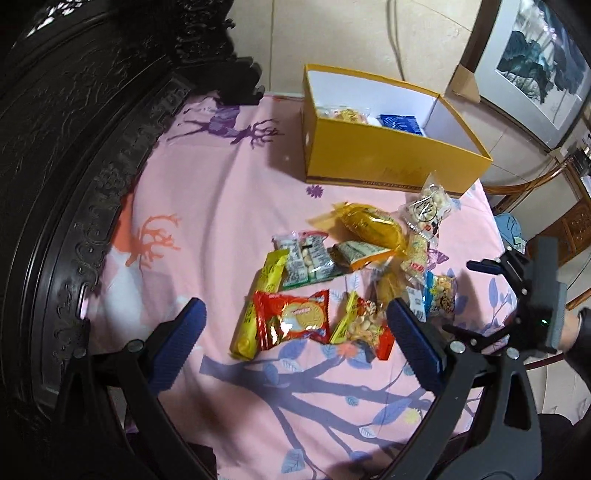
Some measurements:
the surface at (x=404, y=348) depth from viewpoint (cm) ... 8.9
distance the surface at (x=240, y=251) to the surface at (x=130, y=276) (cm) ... 16.5
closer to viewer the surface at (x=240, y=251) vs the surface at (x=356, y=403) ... surface at (x=356, y=403)
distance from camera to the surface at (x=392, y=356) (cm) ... 23.4
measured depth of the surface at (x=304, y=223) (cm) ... 31.5
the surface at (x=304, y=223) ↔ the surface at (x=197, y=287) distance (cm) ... 16.5
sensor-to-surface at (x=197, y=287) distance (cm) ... 25.4
